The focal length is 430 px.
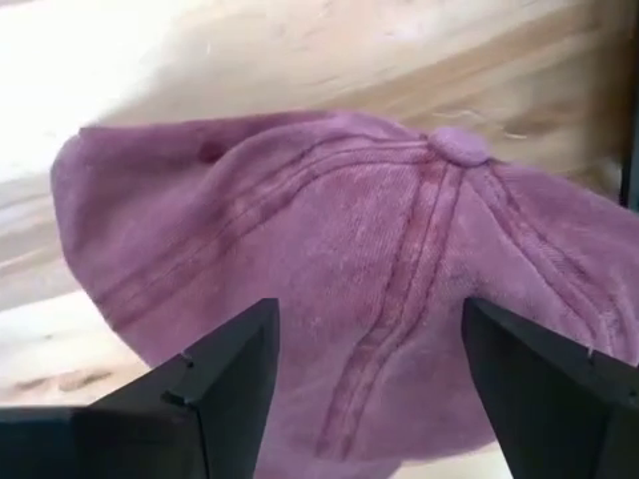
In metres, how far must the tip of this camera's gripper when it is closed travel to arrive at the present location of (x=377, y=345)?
0.02

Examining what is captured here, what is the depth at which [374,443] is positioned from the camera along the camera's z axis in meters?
0.13

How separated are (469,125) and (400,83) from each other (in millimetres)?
30

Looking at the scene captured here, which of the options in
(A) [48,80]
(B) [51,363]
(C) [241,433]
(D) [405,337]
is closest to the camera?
(C) [241,433]

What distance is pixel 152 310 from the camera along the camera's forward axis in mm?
135

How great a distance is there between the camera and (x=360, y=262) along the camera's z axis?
0.12m

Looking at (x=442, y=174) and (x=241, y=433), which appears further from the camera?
(x=442, y=174)

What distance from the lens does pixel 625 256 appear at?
12.0 centimetres

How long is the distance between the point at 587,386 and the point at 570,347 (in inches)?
0.56

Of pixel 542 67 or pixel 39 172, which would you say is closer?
pixel 542 67

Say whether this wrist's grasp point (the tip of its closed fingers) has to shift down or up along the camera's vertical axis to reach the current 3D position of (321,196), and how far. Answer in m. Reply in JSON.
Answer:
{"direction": "up", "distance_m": 0.031}

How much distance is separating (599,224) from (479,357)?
6.2 centimetres

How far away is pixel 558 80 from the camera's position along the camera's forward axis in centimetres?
14.4

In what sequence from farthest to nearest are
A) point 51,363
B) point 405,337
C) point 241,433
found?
point 51,363
point 405,337
point 241,433

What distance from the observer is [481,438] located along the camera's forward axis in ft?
0.42

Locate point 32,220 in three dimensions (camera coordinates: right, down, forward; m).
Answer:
(-0.113, -0.008, 0.174)

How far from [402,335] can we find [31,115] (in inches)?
5.71

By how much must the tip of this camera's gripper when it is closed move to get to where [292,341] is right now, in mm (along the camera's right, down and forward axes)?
(-23, 11, 18)

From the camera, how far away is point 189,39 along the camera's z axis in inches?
5.44

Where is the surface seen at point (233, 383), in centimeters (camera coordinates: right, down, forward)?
(-1.4, 2.4, 7.1)

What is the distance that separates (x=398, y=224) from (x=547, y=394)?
0.06 m

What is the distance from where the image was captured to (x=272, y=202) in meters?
0.13

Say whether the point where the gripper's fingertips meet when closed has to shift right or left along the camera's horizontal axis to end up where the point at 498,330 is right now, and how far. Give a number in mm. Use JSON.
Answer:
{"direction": "right", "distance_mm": 21}

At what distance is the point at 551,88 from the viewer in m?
0.14

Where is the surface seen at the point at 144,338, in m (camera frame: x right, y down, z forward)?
(-0.055, 0.031, 0.137)

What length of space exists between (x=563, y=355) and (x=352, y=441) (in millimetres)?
83

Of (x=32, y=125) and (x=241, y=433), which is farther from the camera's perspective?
(x=32, y=125)
